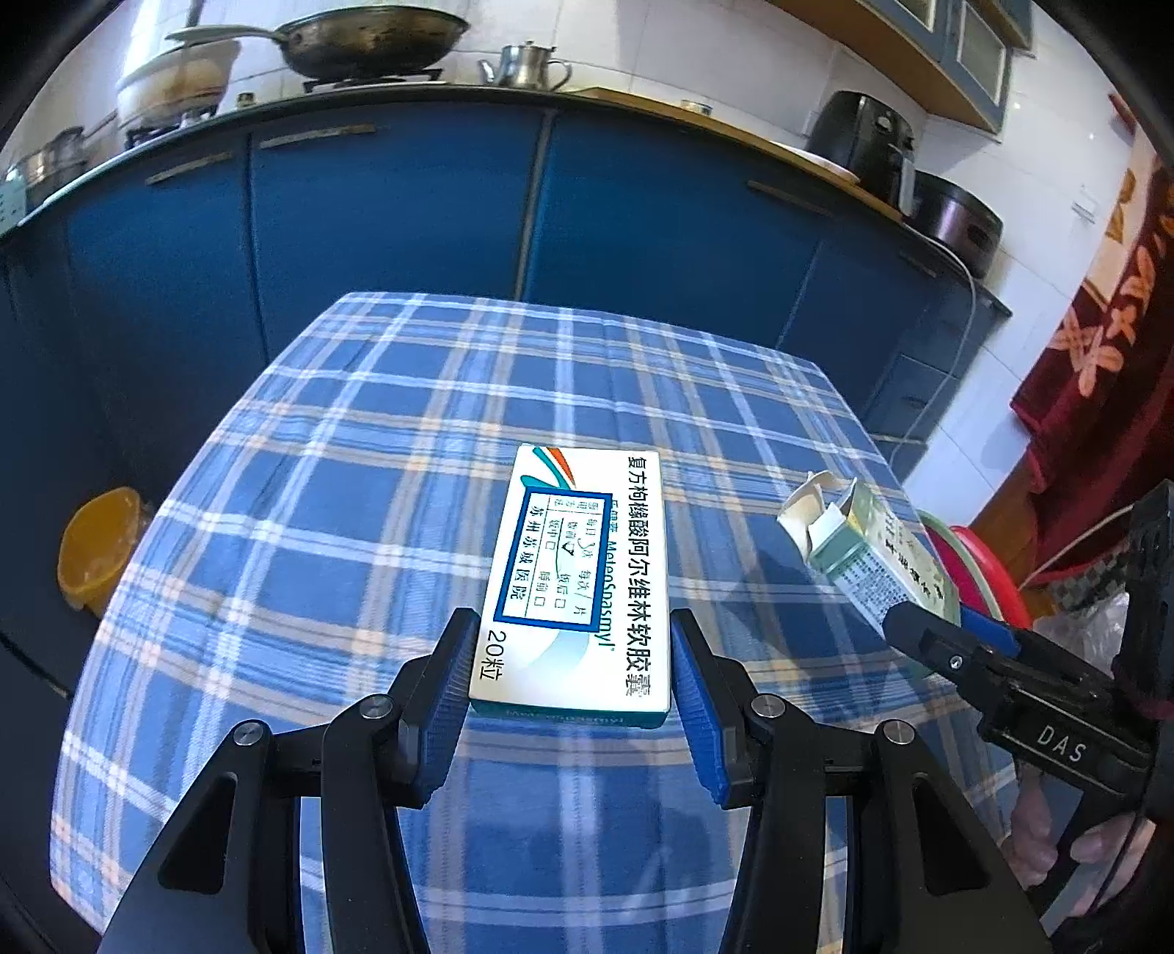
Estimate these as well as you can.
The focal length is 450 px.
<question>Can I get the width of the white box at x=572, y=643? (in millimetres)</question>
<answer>47 millimetres wide.</answer>
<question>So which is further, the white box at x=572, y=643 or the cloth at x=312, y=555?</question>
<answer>The cloth, I'd say.</answer>
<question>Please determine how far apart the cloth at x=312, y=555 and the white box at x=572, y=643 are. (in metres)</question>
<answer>It's about 0.155 metres.</answer>
